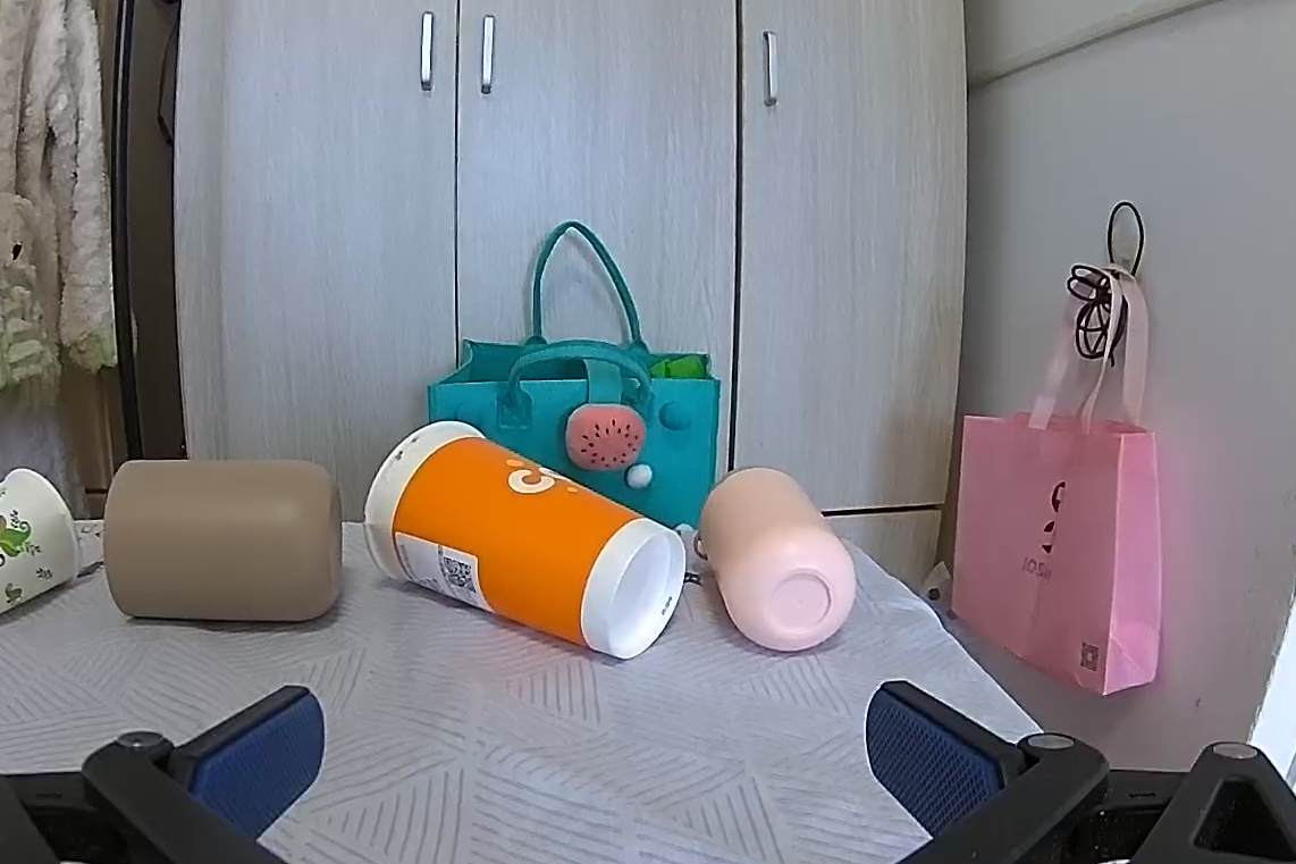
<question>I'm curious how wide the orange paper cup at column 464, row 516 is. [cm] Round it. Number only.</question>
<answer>7</answer>
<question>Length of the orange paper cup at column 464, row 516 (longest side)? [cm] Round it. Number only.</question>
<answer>15</answer>
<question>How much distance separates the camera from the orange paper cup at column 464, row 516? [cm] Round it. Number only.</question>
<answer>37</answer>
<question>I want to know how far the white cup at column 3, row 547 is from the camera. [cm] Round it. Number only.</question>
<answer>34</answer>
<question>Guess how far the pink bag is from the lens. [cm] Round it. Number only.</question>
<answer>80</answer>
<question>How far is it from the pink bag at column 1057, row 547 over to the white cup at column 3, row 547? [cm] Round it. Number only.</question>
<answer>90</answer>
